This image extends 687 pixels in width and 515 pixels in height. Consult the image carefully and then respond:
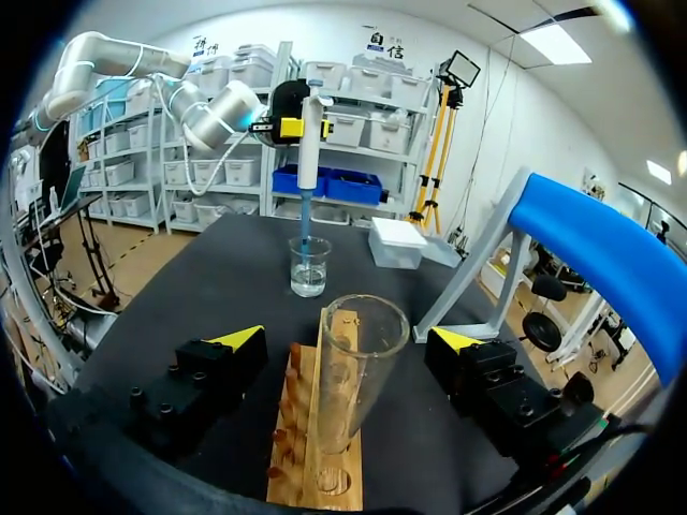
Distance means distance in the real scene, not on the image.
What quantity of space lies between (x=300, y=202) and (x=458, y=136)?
177.2 cm

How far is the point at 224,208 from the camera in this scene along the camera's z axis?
69.90 inches

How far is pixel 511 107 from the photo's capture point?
1734 millimetres

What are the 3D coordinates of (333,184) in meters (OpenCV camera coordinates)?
(-0.110, -0.495, 1.621)

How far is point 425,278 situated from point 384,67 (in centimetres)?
219.1

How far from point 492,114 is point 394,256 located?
8.320ft

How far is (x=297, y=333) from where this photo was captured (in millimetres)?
293

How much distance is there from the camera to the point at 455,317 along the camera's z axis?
36.3cm

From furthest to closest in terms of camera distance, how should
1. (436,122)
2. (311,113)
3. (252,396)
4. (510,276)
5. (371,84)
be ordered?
(436,122), (371,84), (510,276), (311,113), (252,396)

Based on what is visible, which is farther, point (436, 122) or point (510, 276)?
point (436, 122)

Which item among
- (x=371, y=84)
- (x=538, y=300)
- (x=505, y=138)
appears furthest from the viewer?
(x=505, y=138)

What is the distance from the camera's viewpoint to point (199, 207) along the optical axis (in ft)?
5.67

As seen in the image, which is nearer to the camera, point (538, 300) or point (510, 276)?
point (510, 276)

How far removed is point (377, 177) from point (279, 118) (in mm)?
1821

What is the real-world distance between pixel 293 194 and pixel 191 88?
4.352 feet

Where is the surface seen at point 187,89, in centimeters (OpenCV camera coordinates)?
(-40.5, -40.7, 34.7)

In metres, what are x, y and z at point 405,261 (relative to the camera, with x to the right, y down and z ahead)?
(0.123, 0.022, 0.479)

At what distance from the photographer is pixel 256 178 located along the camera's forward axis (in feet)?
5.86

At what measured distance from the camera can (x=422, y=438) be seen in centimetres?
17.1

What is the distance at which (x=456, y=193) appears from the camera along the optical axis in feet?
7.35

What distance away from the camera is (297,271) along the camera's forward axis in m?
0.34

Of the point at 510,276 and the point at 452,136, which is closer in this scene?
the point at 510,276

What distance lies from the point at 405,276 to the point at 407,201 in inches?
64.61
